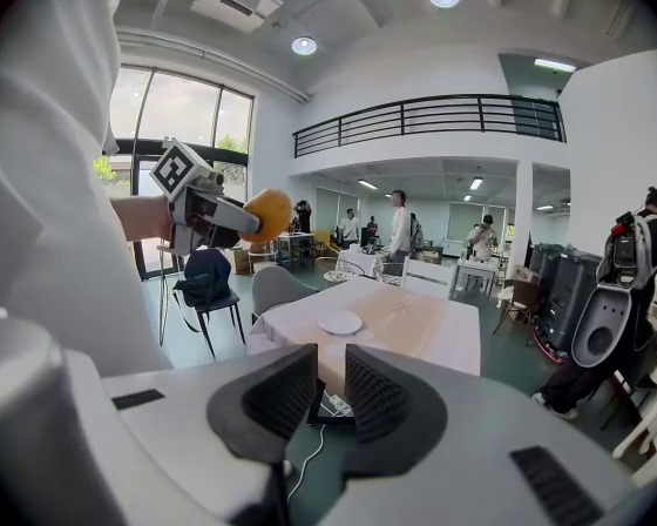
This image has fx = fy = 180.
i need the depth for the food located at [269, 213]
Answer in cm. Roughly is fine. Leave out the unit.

24

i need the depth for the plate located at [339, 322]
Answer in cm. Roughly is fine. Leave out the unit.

61

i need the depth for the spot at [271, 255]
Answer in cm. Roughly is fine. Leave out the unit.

389

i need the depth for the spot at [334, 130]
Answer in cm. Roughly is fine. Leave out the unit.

387

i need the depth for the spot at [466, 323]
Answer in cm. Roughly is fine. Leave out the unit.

58

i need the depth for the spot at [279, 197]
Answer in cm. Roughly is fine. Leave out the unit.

24

